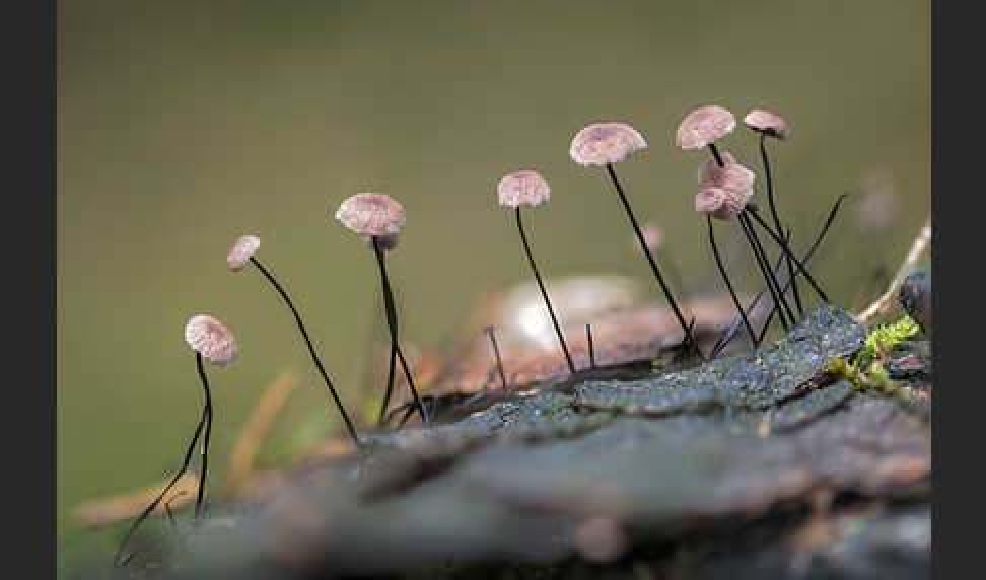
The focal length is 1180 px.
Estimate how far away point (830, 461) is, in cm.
11.0
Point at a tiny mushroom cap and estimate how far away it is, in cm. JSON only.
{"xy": [605, 145], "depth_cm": 13.3}
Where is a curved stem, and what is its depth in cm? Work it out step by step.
Location: (165, 489)
Edges: (114, 562), (207, 410)
Span in the image = sqrt((207 - 114)^2 + (562 - 410)^2) = 178 px
Physical span ≈ 2.2 cm
Distance from the camera = focal length * physical span / span in the image = 1180 * 2.2 / 178 = 14.6 cm
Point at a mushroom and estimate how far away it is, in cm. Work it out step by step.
Location: (218, 355)
Edges: (118, 562), (220, 323)
Span in the image = sqrt((220 - 118)^2 + (562 - 323)^2) = 260 px
Physical span ≈ 3.0 cm
Distance from the camera = focal length * physical span / span in the image = 1180 * 3.0 / 260 = 13.6 cm
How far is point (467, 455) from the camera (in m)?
0.11
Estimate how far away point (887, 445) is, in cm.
11.1
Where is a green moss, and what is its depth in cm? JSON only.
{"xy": [873, 359], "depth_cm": 13.5}
